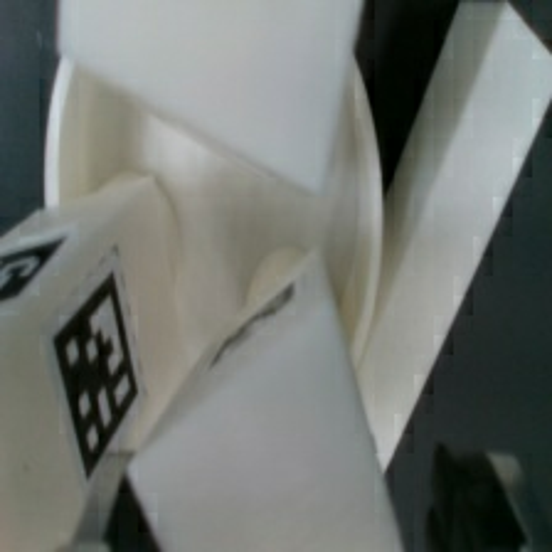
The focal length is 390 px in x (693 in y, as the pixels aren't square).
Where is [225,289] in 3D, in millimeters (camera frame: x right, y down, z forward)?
(-20, 4, 145)

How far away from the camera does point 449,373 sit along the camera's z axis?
16.1cm

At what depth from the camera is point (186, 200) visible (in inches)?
5.45

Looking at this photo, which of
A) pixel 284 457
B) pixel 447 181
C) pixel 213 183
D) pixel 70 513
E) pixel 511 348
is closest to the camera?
pixel 284 457

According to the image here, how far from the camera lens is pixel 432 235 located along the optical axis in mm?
116

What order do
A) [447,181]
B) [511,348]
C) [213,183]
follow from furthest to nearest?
1. [511,348]
2. [213,183]
3. [447,181]

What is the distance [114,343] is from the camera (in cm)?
9.6

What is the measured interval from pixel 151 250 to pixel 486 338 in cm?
13.0

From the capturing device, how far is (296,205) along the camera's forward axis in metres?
0.139

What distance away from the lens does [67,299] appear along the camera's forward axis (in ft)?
0.272

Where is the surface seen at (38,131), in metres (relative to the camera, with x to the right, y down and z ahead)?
(-0.088, -0.029, 0.143)

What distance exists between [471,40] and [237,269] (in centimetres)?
8.6

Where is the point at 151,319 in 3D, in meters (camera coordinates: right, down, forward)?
(-0.037, 0.008, 0.111)

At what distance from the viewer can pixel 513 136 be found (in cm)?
11.0

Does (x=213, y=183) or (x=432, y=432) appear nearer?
(x=213, y=183)

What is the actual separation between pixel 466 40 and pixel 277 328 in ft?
0.295

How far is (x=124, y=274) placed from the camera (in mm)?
101

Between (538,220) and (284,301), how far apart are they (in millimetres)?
120

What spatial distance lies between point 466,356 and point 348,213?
65 mm

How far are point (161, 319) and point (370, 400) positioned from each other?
6.8 cm

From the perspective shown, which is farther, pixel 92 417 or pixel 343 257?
pixel 343 257

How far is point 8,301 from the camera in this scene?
0.244ft

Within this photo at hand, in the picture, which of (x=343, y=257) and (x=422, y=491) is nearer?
(x=343, y=257)
